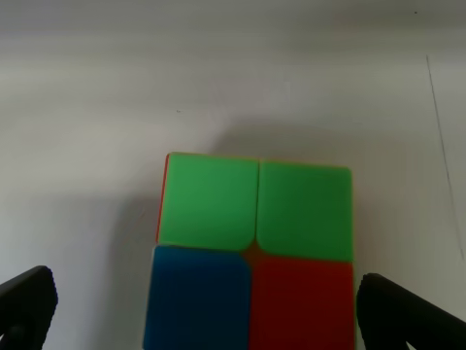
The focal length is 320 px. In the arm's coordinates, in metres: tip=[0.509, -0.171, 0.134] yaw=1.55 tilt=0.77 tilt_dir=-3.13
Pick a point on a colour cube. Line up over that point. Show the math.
Colour cube: pixel (251, 255)
Where the gripper would land: (207, 275)
Error right in the picture: about 0.014 m
Error up in the picture: about 0.006 m
Picture right, in the arm's axes = (cos(yaw), sin(yaw)) = (cos(1.55), sin(1.55)) = (0.021, 1.000)
Picture up, in the arm's axes = (-sin(yaw), cos(yaw)) = (-1.000, 0.021)
Move = error right * picture right + error up * picture up = 0.014 * (0.021, 1.000) + 0.006 * (-1.000, 0.021) = (-0.006, 0.014) m
Goal = tip + move = (0.509, -0.171) + (-0.006, 0.014) = (0.503, -0.157) m
Length of the move = sqrt((-0.006)^2 + 0.014^2) = 0.015 m
Lined up before moving (within 0.02 m)? 0.015 < 0.02, so yes
